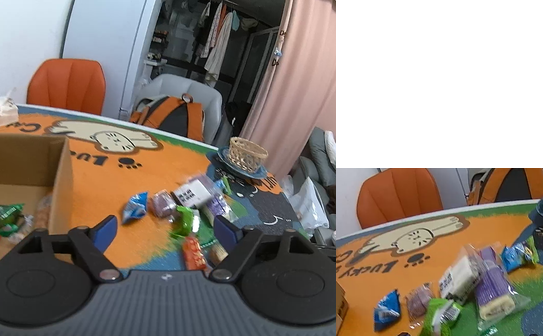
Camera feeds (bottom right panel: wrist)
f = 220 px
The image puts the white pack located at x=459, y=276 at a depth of 26.6 cm.
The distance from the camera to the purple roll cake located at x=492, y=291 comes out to 24.0 cm.
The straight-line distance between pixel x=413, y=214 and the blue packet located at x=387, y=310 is 98.5 cm.
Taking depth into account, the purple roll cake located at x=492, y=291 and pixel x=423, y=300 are 9.2 cm apart.
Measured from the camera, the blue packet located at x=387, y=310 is 28.4 cm away.
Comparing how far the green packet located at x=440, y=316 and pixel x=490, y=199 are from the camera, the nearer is the green packet located at x=440, y=316.
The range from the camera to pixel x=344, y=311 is 35.9 cm.
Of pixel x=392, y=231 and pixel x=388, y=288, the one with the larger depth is pixel x=392, y=231.
